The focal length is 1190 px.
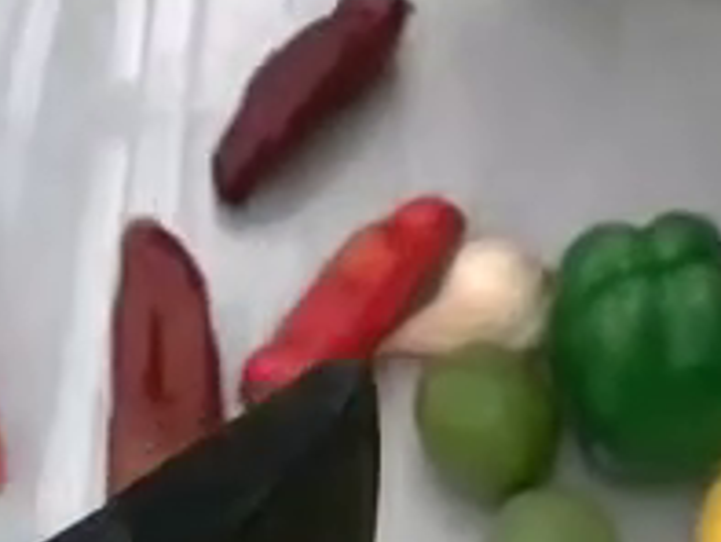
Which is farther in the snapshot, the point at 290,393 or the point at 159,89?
the point at 159,89

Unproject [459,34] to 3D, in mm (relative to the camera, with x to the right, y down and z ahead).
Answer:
(48, -113, 561)

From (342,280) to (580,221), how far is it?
120 millimetres

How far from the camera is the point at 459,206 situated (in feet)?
1.514

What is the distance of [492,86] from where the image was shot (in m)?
0.539

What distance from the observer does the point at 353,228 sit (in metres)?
0.481

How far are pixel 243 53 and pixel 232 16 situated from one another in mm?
27

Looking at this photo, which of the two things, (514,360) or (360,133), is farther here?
(360,133)

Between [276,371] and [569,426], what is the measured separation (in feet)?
0.331

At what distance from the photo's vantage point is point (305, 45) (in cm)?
50.2

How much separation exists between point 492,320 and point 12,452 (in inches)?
6.51

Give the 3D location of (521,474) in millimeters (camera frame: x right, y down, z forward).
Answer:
(53, 65, 384)

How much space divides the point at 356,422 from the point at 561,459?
332 mm

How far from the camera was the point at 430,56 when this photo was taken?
1.805 ft

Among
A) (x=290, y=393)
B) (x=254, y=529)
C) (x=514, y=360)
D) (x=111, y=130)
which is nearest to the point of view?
(x=254, y=529)

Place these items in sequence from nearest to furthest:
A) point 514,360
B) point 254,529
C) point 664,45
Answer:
point 254,529
point 514,360
point 664,45

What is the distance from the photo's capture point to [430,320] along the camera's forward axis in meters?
0.428

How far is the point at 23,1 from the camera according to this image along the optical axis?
1.836ft

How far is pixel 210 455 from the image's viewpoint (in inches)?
3.43

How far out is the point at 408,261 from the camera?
1.417 feet

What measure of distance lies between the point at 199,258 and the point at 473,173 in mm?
120

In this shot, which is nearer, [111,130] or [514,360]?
[514,360]

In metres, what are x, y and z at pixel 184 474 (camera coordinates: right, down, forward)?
(-0.012, 0.014, 0.084)
